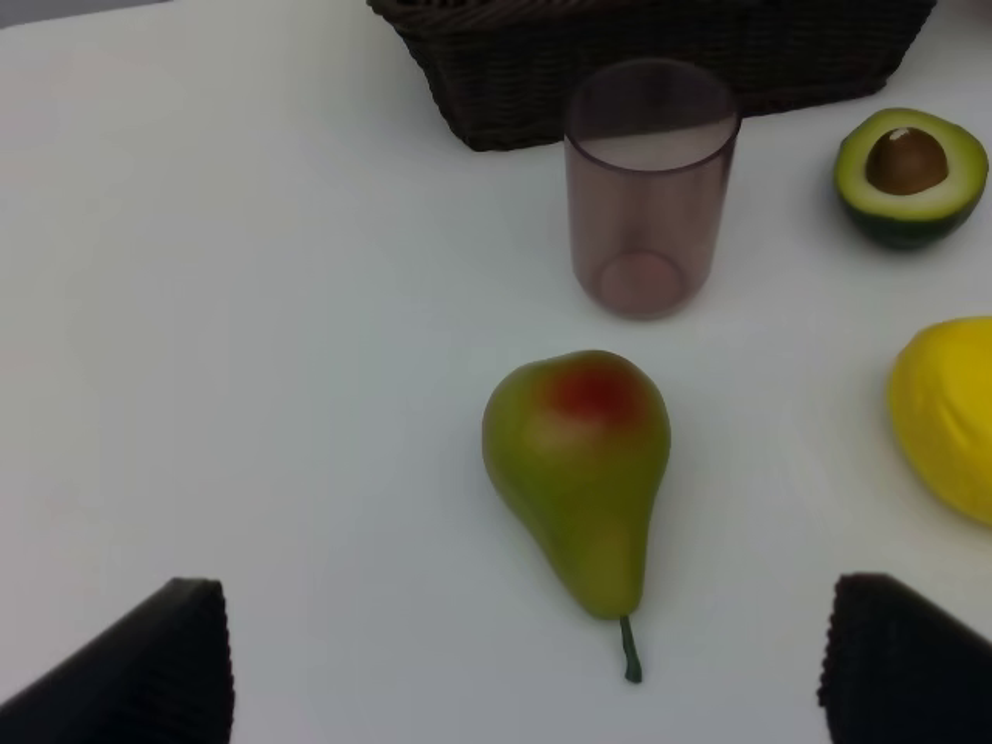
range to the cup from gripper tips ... 257 millimeters
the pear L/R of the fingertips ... right
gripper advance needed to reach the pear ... 192 millimeters
